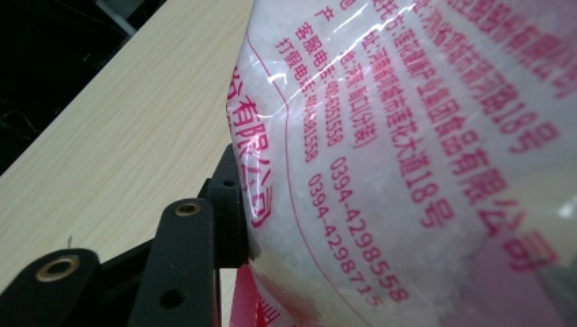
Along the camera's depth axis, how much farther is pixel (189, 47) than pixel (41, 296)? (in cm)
29.7 cm
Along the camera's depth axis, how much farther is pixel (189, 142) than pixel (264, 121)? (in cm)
19.8 cm
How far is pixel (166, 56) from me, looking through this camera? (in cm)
35.3 cm
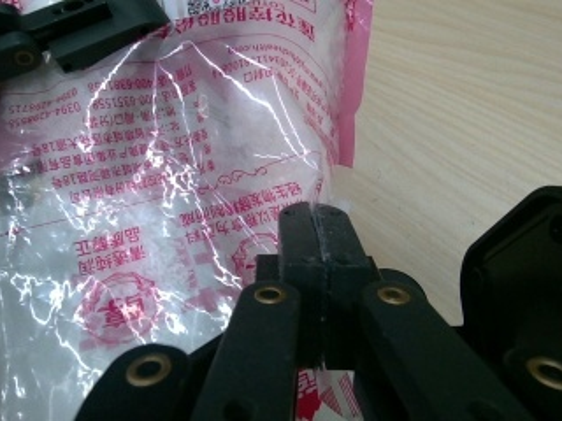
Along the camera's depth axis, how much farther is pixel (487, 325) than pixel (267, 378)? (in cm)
6.0 cm
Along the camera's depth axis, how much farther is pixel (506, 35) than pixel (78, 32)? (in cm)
16.3 cm
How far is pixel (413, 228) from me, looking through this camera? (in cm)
25.5 cm
